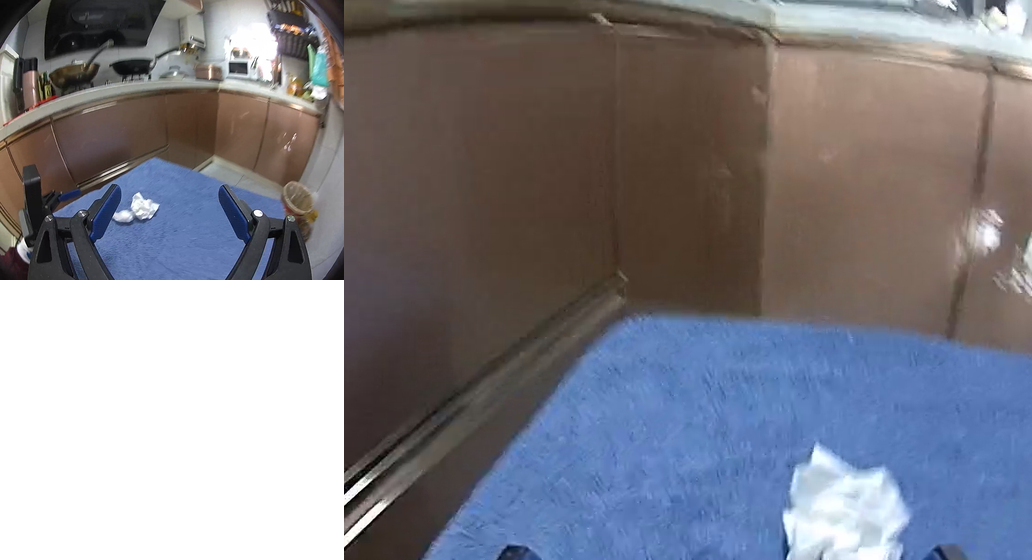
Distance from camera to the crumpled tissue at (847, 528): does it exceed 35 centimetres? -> No
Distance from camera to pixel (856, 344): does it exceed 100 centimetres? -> No
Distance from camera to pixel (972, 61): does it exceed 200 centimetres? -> No
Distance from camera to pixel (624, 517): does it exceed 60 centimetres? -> No
